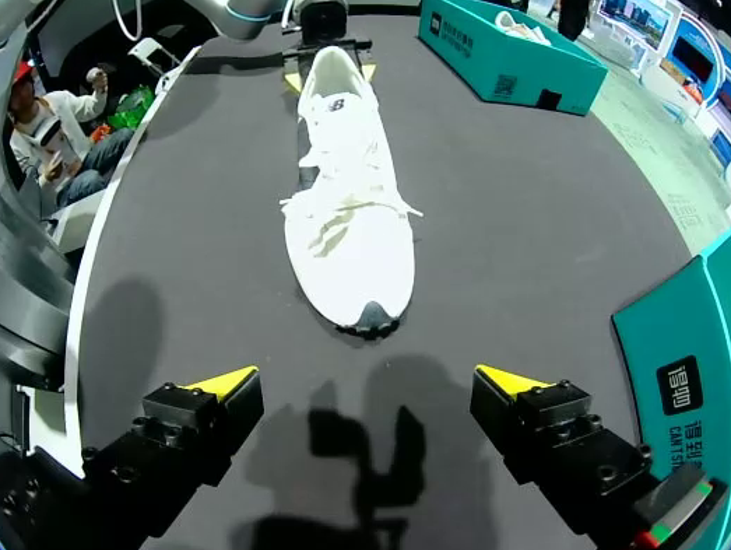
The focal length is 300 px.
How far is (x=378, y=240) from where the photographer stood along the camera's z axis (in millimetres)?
203

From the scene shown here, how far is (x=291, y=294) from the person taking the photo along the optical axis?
259 millimetres

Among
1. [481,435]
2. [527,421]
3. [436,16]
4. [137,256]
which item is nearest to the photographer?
[527,421]

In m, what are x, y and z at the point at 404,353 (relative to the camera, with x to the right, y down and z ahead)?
(0.032, 0.065, 0.238)

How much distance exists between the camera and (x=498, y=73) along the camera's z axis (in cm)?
37.2

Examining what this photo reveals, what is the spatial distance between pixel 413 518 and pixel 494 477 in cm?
7.4

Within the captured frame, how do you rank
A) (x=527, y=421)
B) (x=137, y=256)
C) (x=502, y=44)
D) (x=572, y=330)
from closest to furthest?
(x=527, y=421)
(x=572, y=330)
(x=137, y=256)
(x=502, y=44)

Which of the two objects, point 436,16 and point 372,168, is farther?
point 436,16

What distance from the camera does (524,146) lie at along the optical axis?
0.374 m

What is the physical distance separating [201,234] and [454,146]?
1.097 ft

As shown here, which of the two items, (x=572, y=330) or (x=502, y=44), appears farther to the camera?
(x=502, y=44)

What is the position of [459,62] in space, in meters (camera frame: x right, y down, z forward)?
(0.186, -0.416, 0.452)

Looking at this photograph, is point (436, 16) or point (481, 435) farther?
point (436, 16)

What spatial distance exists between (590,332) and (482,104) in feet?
1.314

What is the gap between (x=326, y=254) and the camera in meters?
0.208

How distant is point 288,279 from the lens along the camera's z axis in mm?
266

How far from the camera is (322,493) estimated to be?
0.183 metres

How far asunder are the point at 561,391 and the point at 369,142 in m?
0.210

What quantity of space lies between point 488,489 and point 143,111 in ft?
7.037

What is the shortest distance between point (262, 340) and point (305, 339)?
0.038 meters

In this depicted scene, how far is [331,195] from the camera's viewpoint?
0.654 ft

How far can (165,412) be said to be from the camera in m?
0.063

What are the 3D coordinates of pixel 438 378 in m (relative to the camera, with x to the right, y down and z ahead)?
(0.060, 0.085, 0.228)
